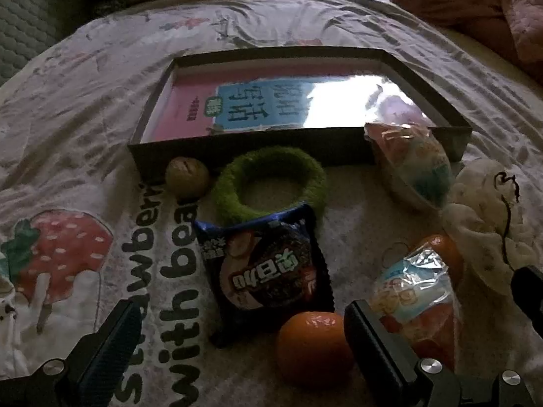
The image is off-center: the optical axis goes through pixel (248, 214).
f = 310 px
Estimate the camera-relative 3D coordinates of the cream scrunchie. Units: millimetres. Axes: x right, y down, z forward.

130, -1, 130

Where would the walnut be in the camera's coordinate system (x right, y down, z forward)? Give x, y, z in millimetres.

-40, -32, 206

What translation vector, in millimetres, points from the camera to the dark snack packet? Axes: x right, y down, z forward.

9, 25, 145

